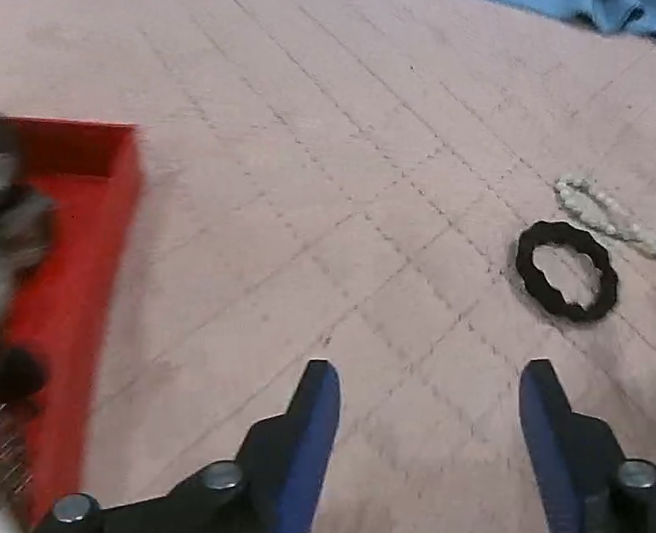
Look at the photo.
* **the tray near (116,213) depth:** 19.5 centimetres
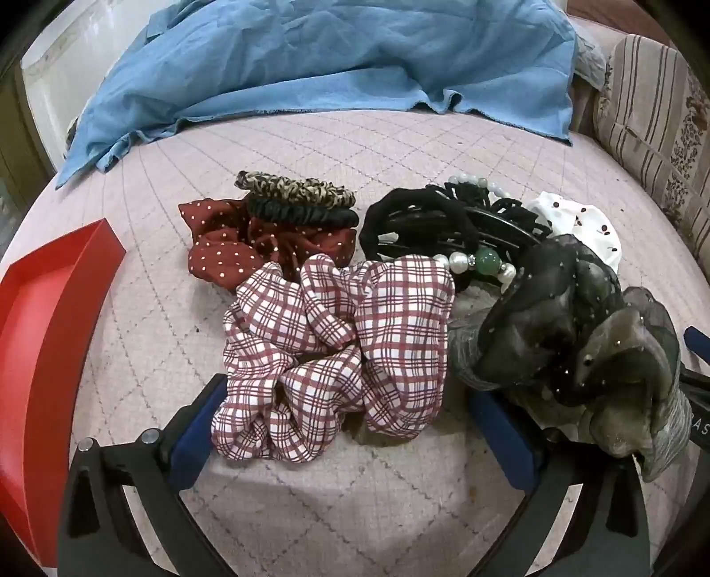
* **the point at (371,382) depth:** 7.8 centimetres
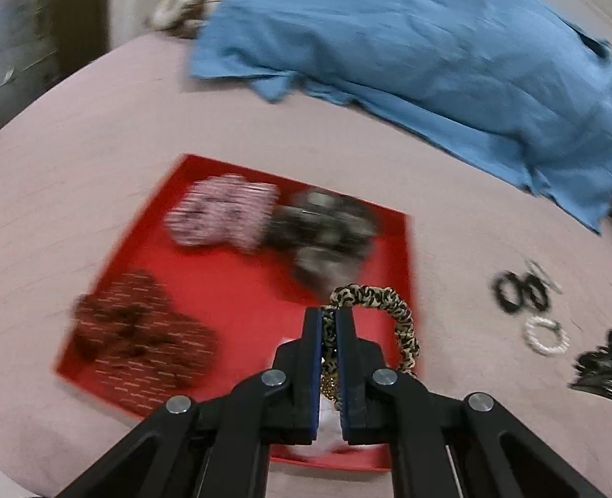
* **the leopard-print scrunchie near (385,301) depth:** 13.2 centimetres
